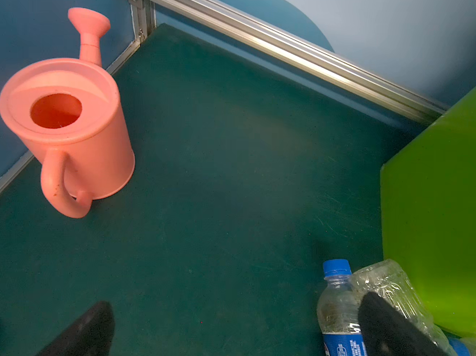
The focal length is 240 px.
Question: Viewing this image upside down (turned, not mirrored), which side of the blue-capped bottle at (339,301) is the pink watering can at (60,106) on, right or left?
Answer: right

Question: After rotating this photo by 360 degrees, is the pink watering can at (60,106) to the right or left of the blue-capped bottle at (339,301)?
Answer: left

